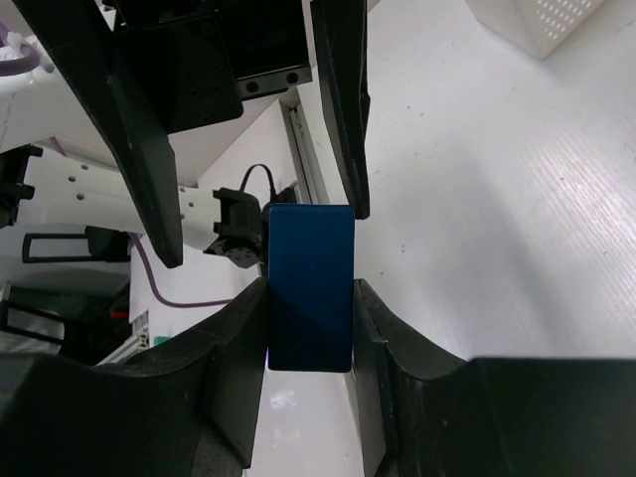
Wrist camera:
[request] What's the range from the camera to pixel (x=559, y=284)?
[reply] 34.6cm
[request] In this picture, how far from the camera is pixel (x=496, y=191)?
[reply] 40.6cm
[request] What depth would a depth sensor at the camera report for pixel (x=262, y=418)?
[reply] 55.1cm
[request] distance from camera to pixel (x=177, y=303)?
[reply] 79.7cm
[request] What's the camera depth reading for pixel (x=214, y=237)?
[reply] 46.0cm
